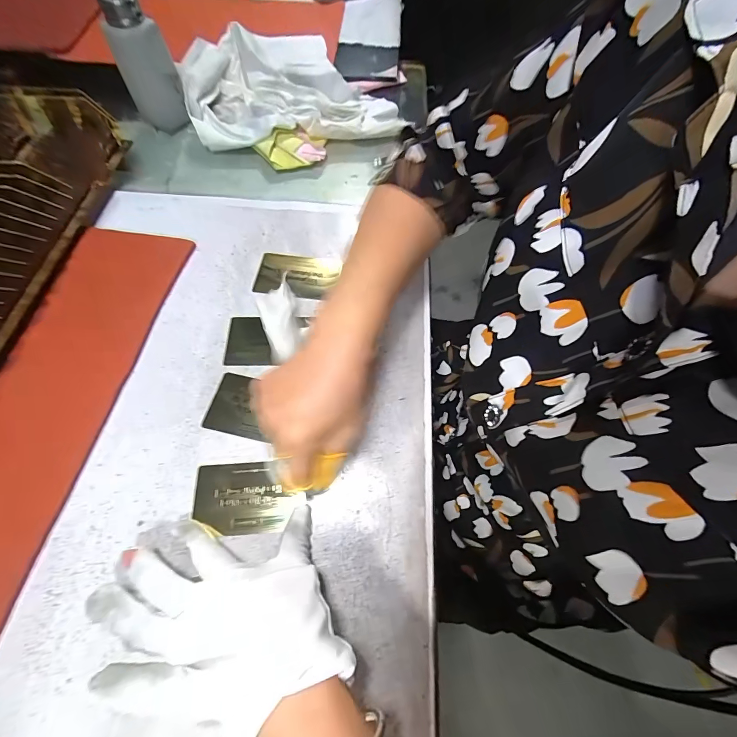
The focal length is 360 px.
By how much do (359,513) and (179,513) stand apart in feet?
0.451

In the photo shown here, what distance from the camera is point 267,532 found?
27.0cm

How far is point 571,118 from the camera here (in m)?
0.175

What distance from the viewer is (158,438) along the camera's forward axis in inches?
11.82

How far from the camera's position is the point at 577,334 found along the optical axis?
176 millimetres

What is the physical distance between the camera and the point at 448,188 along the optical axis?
27.3 cm

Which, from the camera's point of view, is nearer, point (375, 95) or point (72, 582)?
point (72, 582)

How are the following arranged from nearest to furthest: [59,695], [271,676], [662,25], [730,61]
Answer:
[730,61] < [662,25] < [271,676] < [59,695]

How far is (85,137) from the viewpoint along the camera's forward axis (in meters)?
0.408

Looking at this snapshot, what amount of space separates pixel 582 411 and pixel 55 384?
415mm

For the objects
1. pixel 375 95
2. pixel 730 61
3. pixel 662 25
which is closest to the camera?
pixel 730 61

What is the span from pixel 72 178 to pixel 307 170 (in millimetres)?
254

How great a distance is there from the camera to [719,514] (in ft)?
0.385

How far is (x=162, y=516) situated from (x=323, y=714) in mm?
180

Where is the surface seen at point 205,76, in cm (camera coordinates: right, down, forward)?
(-22.2, -39.9, 49.0)

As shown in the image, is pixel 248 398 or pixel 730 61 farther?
pixel 248 398

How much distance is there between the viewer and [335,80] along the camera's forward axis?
1.636 feet

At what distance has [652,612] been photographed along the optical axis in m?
0.134

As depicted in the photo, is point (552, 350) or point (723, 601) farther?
point (552, 350)

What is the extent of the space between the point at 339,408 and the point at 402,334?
0.434 ft

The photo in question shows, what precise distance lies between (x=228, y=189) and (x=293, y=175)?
0.082 m

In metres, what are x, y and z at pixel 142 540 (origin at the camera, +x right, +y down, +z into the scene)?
(-0.167, 0.127, 0.266)

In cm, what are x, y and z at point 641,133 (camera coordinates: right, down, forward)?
(10.8, -9.3, 14.2)
